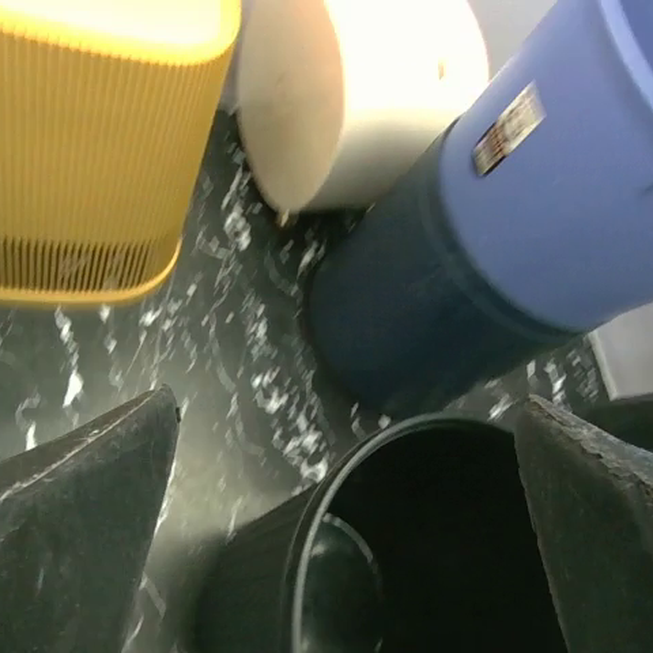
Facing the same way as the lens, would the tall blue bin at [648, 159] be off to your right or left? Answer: right
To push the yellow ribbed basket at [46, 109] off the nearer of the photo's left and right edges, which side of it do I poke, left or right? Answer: right
